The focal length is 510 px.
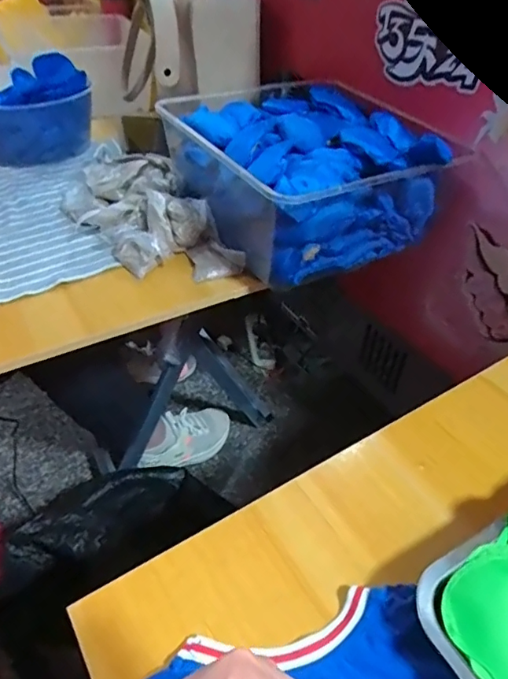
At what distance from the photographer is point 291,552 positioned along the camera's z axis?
418mm

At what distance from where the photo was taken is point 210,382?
1299mm

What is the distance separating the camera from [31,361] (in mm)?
537

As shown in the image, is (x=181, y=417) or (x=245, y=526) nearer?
(x=245, y=526)

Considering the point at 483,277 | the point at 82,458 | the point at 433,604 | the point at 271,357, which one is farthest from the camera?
the point at 271,357

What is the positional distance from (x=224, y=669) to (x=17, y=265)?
607 mm

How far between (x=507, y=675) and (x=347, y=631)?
0.345 feet

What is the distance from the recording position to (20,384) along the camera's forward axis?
121.2 centimetres

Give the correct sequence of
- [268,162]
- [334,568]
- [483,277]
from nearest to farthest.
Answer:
[334,568], [268,162], [483,277]

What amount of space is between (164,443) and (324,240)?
57.1 cm

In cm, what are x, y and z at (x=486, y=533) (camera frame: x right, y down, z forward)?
(17.9, 15.0, 39.6)

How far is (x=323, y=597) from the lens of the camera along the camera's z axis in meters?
0.397

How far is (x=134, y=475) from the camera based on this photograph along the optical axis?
2.678 ft

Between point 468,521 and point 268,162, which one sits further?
point 268,162

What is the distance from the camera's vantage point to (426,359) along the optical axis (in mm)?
1019

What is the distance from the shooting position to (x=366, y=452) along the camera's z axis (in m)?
0.491

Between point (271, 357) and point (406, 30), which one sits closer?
point (406, 30)

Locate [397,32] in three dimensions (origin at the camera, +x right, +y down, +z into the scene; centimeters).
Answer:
(21.8, -46.5, 77.8)

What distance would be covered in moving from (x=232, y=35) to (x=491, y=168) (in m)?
0.641

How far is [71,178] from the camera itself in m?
0.792

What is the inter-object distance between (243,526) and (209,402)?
2.681ft

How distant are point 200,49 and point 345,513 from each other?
951 mm

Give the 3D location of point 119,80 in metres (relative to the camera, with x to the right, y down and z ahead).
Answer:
(-0.298, -0.570, 1.132)
